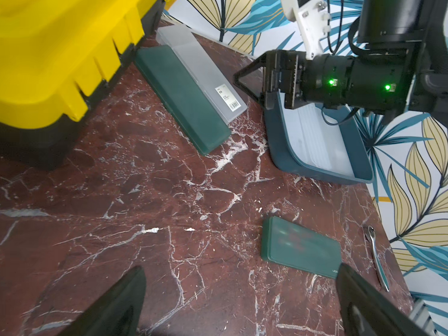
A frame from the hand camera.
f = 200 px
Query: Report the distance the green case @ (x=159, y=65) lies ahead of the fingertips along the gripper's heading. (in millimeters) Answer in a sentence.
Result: Along the gripper's pointing direction, the green case @ (x=159, y=65) lies ahead of the fingertips by 311 mm.
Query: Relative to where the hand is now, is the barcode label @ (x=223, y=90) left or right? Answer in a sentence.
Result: For alignment with the barcode label @ (x=223, y=90), the direction of travel is left.
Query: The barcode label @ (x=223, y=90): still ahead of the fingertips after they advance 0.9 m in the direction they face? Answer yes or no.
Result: no
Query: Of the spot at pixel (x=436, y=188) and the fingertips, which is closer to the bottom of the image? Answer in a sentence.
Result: The fingertips are nearer the bottom of the image than the spot at pixel (x=436, y=188).
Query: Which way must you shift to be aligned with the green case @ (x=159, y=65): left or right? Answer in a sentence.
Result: Compared with the jaws, the green case @ (x=159, y=65) is off to the left.
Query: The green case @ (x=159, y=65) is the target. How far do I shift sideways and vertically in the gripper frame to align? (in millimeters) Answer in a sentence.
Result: To line the gripper up with the green case @ (x=159, y=65) in its own frame, it should move 137 mm left and 64 mm up.
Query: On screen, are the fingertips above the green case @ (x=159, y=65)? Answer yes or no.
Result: No.
